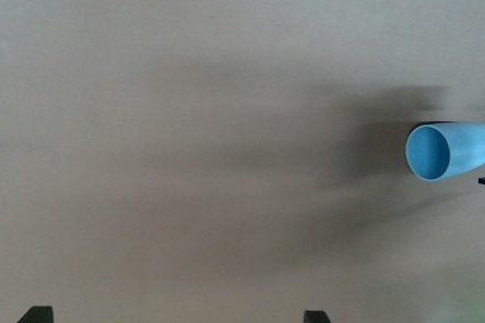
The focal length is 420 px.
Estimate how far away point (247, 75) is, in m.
0.52
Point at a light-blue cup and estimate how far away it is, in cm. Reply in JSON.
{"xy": [462, 152], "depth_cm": 55.3}
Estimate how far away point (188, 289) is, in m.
0.60
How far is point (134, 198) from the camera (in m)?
0.54
